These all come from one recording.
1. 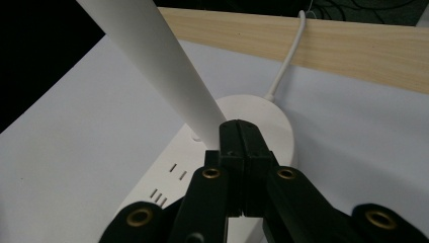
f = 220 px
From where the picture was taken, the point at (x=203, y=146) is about 18 centimetres away.
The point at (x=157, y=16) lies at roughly 8 centimetres from the camera.
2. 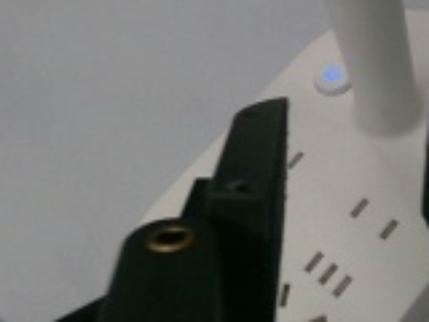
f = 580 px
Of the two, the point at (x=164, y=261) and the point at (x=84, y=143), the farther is the point at (x=84, y=143).
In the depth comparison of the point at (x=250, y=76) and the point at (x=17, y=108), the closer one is the point at (x=250, y=76).
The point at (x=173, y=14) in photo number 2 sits 32 centimetres from the camera.
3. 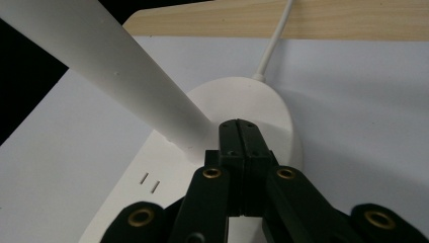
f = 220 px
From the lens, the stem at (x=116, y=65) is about 7 centimetres away.
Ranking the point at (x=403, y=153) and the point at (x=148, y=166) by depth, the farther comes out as the point at (x=148, y=166).
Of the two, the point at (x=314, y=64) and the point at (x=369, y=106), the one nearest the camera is the point at (x=369, y=106).
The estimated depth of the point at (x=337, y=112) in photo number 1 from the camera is 18 centimetres.
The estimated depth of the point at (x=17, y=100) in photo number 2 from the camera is 33 centimetres.
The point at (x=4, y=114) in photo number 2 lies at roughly 33 centimetres from the camera.
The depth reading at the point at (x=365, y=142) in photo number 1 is 16 centimetres.
